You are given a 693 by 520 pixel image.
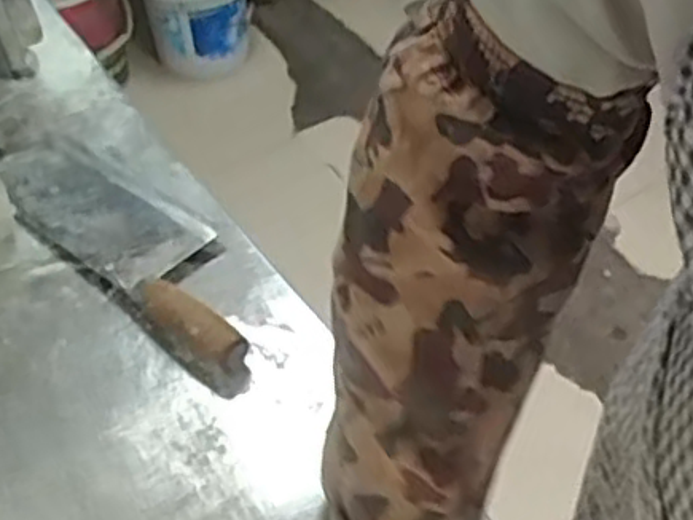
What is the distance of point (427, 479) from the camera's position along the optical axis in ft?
1.490

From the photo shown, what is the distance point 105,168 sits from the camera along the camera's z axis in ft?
2.802

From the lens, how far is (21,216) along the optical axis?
2.611 ft

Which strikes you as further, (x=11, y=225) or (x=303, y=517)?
(x=11, y=225)

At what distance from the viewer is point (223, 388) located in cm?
67.5

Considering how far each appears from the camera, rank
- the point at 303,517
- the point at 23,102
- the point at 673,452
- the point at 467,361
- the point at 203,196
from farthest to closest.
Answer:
the point at 23,102
the point at 203,196
the point at 303,517
the point at 467,361
the point at 673,452

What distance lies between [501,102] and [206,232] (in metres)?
0.453

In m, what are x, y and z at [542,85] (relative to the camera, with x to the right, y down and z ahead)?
(0.074, -0.066, 0.340)

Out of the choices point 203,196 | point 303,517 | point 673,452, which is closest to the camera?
point 673,452

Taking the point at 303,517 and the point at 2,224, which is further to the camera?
the point at 2,224

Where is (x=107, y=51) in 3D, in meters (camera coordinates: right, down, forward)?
(-0.615, -0.541, 2.444)

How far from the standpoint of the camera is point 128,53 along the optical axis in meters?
2.460

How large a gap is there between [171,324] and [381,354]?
29.7 centimetres

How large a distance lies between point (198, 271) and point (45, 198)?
0.538 feet

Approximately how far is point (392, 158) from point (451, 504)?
18.6cm

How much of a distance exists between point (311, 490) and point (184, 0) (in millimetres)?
2049

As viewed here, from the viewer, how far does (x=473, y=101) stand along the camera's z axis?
1.161 ft

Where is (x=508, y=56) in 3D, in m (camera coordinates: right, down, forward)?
(0.061, -0.077, 0.340)

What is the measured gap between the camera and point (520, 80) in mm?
341

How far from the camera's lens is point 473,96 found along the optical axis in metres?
0.355

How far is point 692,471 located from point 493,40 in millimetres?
178

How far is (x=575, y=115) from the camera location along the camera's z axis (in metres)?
0.346
